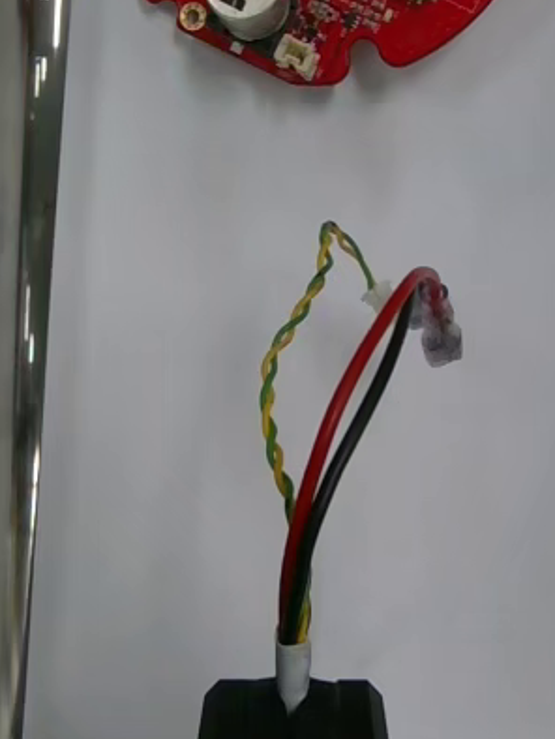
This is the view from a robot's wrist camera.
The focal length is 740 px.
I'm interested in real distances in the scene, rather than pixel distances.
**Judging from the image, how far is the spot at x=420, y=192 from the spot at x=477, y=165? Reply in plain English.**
That's roughly 1.5 cm.

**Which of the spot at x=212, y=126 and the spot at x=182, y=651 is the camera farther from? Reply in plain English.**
The spot at x=182, y=651, by depth.

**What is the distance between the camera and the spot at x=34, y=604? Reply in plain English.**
The depth is 19.9 cm.

